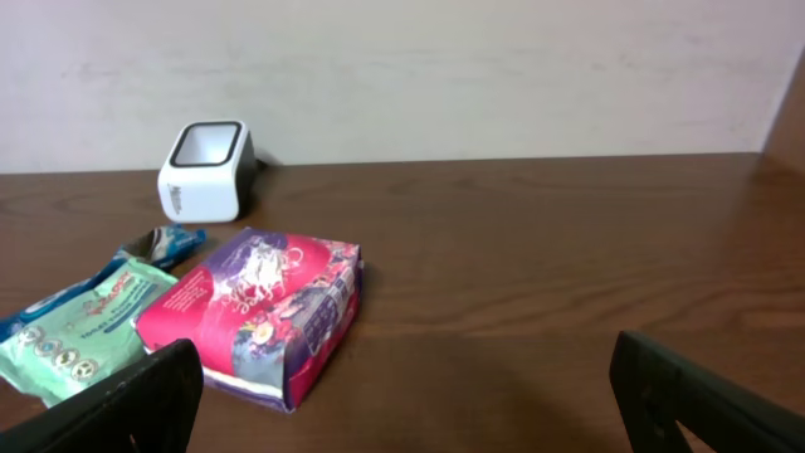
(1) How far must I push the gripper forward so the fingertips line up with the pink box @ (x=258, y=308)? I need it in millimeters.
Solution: 152 mm
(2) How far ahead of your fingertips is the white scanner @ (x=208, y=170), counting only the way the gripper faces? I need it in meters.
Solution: 0.355 m
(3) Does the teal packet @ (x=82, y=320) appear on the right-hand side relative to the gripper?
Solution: No
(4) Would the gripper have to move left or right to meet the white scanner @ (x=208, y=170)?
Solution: Left
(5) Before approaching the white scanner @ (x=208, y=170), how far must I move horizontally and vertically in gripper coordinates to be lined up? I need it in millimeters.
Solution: 211 mm left, 59 mm down
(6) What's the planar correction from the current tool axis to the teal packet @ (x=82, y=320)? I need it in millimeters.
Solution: 227 mm left, 111 mm down
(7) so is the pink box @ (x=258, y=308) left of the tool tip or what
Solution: Yes
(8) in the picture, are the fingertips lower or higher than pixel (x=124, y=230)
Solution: Lower
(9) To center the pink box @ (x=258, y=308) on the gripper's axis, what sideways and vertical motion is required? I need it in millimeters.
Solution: 95 mm left, 93 mm down
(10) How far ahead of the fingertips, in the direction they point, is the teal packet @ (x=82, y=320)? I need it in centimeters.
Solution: 16.1 cm
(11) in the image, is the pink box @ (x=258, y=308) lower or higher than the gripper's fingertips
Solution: Higher
